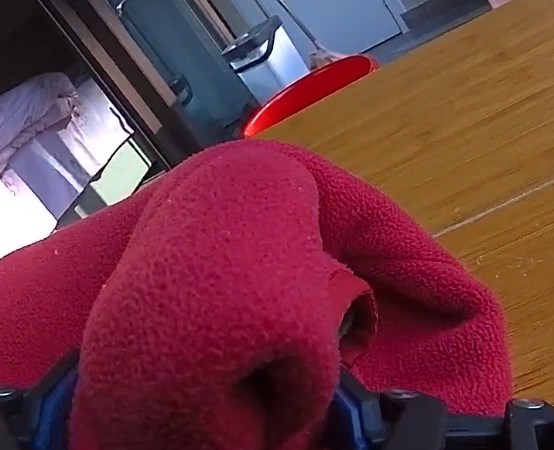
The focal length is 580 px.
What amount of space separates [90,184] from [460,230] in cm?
213.8

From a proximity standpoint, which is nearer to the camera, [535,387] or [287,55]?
[535,387]

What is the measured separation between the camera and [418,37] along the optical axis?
7.201 ft

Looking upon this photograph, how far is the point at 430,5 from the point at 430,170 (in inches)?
88.47

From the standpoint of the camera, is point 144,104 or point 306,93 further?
point 144,104

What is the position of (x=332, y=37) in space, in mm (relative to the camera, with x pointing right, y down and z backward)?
(255, -816, -2434)

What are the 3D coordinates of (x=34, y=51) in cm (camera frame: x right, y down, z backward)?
(-92.5, -68.3, -203.1)

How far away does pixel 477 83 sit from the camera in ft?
1.215

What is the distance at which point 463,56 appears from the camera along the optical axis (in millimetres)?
418

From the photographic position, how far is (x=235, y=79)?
238.6 cm

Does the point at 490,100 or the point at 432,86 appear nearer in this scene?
the point at 490,100

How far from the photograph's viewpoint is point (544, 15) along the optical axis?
392 mm

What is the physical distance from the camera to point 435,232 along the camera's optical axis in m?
0.272

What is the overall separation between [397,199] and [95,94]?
2.308m

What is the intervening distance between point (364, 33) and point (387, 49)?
0.166 m

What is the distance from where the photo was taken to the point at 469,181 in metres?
0.288

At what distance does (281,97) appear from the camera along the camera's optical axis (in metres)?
1.376
